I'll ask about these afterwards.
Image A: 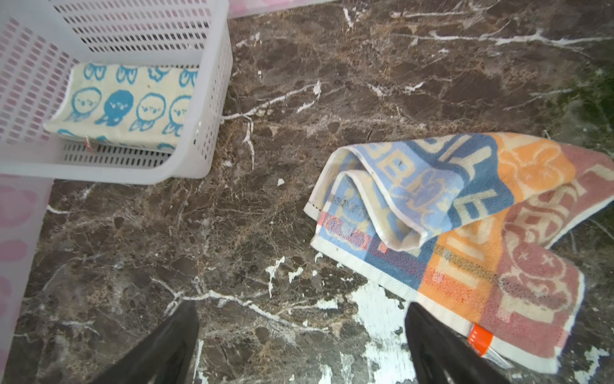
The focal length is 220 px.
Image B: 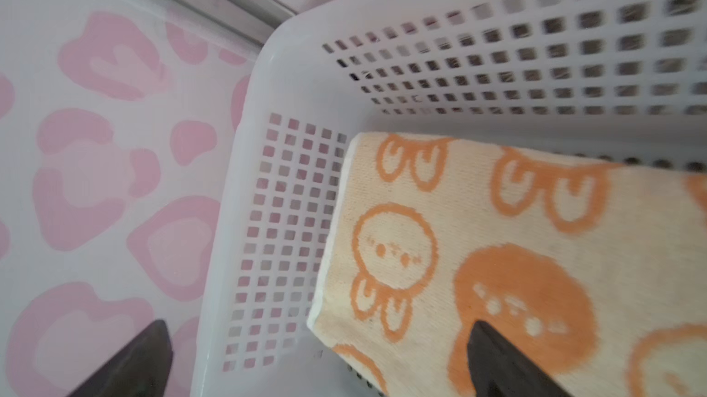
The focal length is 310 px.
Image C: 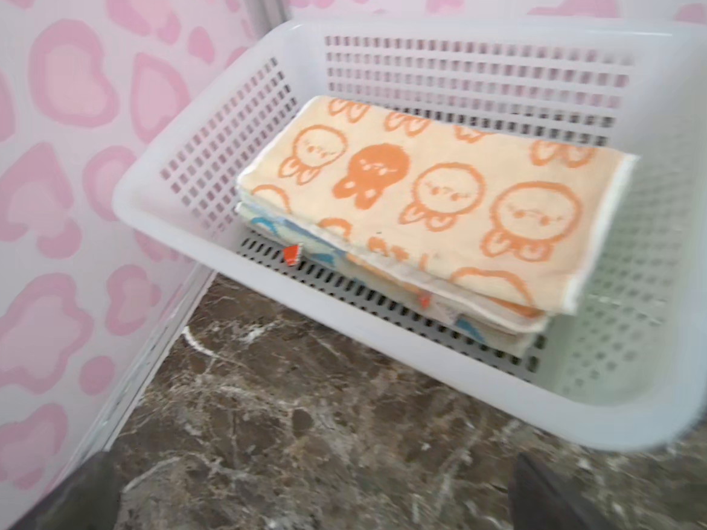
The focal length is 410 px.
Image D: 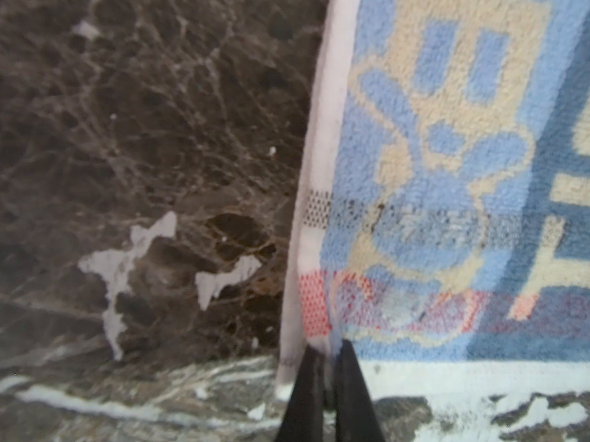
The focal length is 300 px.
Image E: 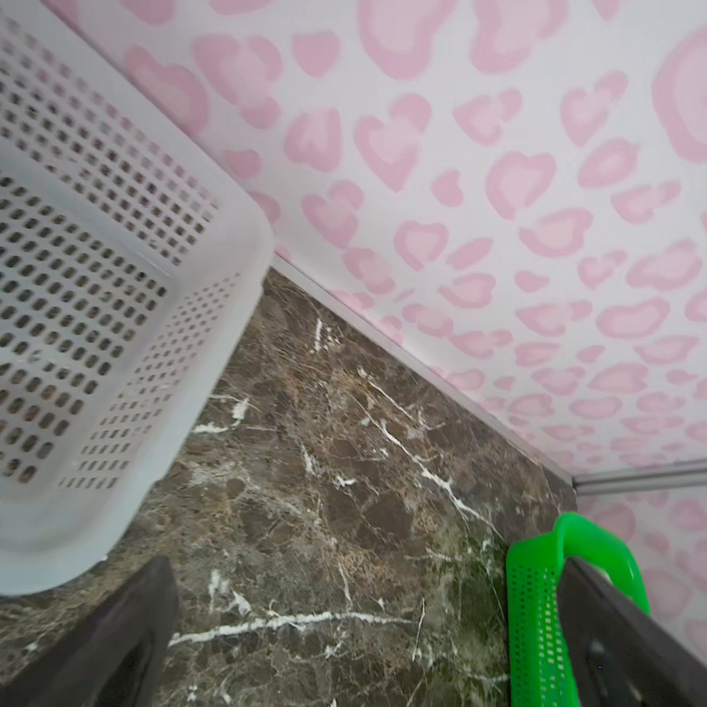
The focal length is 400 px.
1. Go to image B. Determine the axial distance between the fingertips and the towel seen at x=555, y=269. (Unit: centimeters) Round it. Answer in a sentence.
For the fingertips to be even with the towel seen at x=555, y=269, the arm must advance 3 cm.
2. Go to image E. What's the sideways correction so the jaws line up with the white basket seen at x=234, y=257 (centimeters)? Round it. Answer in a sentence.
For the fingers to line up with the white basket seen at x=234, y=257, the hand should shift 10 cm left.
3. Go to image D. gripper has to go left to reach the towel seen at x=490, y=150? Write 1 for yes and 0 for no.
0
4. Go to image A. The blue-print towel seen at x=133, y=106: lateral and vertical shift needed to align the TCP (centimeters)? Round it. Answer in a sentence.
Pointing the fingers straight at the blue-print towel seen at x=133, y=106 calls for a shift of 24 cm left and 5 cm up.
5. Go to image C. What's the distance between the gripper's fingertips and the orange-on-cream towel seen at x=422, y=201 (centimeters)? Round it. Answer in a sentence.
The gap from the gripper tips to the orange-on-cream towel seen at x=422, y=201 is around 23 cm.
